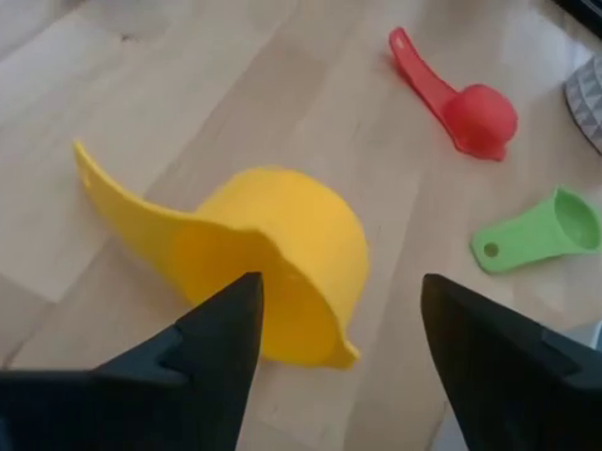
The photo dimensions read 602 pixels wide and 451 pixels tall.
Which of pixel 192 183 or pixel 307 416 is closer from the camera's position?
pixel 307 416

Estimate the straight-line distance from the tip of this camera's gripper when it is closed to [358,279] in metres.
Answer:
0.044

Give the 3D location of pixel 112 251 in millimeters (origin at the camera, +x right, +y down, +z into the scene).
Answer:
(-83, 11, 180)

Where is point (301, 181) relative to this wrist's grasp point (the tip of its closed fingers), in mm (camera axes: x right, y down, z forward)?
(-11, -35, 40)

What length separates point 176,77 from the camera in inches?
9.27

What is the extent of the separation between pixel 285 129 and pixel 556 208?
23.5 centimetres

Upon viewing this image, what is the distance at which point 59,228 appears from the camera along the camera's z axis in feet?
0.572

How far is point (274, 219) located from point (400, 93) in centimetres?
23.4

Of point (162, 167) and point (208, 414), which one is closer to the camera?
point (208, 414)

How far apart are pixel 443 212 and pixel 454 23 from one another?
0.792ft

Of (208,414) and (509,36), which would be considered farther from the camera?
(509,36)

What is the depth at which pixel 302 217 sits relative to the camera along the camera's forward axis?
0.449 ft

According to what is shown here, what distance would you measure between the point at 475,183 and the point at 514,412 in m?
0.278

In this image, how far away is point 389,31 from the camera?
1.162 feet

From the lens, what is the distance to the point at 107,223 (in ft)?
0.603

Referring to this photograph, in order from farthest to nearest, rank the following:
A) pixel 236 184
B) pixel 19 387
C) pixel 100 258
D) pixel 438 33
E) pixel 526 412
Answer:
pixel 438 33 → pixel 100 258 → pixel 236 184 → pixel 526 412 → pixel 19 387

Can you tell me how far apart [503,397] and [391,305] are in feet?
0.542

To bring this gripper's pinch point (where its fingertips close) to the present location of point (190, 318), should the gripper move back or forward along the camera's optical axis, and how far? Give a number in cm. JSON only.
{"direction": "back", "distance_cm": 3.2}

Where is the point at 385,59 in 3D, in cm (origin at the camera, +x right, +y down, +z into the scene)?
(7.0, -13.7, 33.3)

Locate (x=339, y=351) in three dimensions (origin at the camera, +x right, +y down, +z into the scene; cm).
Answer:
(1.4, 4.5, 14.7)

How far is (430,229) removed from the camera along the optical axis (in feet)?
0.895

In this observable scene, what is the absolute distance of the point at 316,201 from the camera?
145 mm

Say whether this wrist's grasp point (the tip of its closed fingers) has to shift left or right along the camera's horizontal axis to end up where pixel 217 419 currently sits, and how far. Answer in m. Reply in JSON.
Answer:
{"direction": "left", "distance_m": 0.026}

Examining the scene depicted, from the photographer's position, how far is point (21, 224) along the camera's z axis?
0.169 meters

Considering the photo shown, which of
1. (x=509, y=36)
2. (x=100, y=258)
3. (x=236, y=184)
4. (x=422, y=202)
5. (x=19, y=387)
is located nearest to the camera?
(x=19, y=387)

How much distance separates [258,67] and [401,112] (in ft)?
0.381

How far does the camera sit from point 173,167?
0.210m
